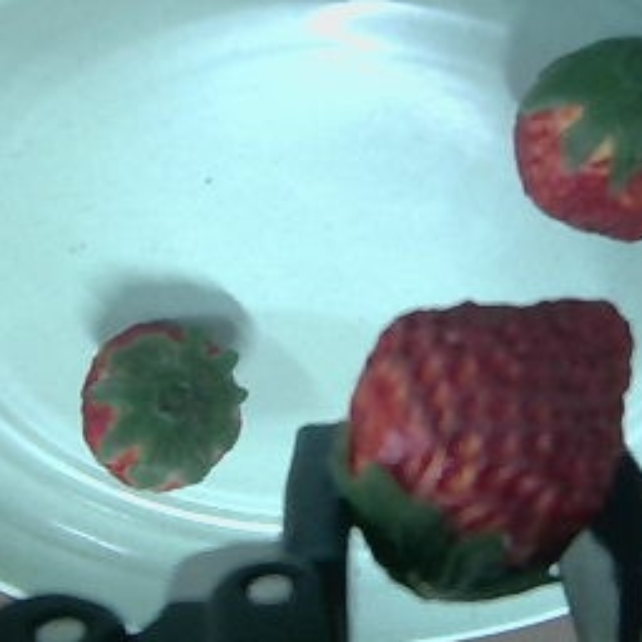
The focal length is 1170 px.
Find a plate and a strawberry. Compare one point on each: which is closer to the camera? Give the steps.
Plate: pixel (226, 114), depth ≈ 19.3 cm
Strawberry: pixel (477, 450), depth ≈ 12.9 cm
Comparison: 12.9 < 19.3
Closer: strawberry
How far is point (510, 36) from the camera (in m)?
0.184
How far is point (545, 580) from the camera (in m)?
0.139
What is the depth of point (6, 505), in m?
0.248
